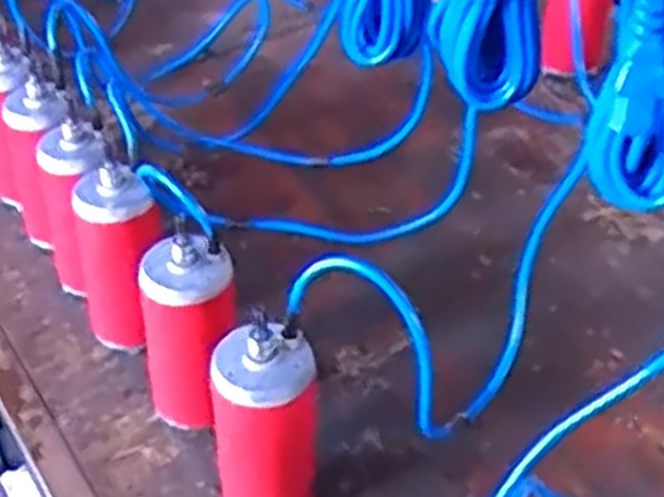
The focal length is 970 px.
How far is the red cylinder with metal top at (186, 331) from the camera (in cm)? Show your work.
Edges: (182, 233), (196, 430)
True size: about 16.7 cm
Apparent size = sqrt((196 - 182)^2 + (430 - 233)^2) = 197 px
Depth = focal length * true size / apparent size = 970 * 16.7 / 197 = 82.2 cm
